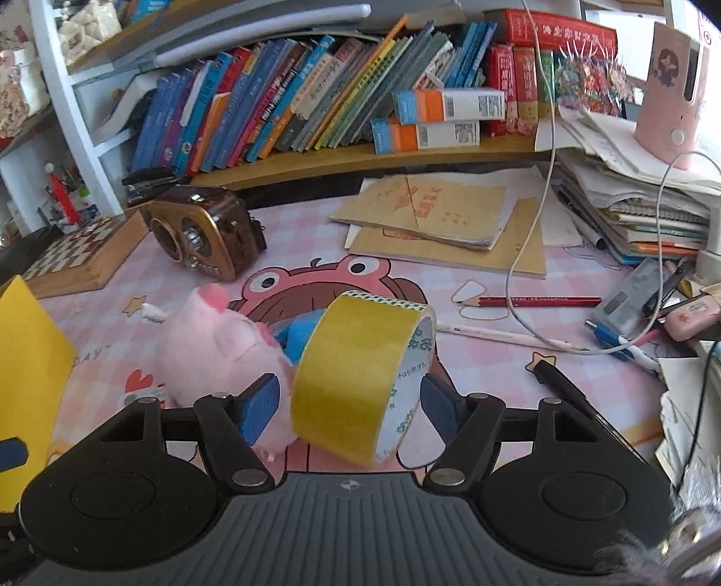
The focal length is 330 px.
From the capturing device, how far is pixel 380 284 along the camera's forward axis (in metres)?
0.29

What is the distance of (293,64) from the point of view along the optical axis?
0.39 metres

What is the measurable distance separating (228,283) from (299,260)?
76 millimetres

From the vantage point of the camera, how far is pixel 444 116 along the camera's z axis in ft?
1.22

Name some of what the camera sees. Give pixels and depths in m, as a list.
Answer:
- yellow tape roll (361,374): 0.135 m
- red pencil (532,301): 0.235 m

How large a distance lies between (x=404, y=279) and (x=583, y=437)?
0.756ft

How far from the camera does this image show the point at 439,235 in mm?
310

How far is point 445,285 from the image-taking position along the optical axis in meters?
0.27

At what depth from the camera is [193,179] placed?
1.652 ft

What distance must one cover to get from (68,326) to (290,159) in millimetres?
402

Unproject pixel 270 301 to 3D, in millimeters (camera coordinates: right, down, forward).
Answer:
(-69, 2, 297)

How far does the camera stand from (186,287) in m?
0.34

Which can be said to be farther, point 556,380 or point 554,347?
point 554,347

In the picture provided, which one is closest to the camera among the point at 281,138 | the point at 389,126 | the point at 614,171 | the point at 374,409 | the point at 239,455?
the point at 239,455

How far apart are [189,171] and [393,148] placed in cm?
34.1

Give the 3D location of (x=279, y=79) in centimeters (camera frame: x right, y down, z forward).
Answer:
(-9.7, -31.3, 39.9)

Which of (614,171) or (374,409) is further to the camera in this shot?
(614,171)

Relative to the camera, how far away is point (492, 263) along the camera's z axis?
27.7cm
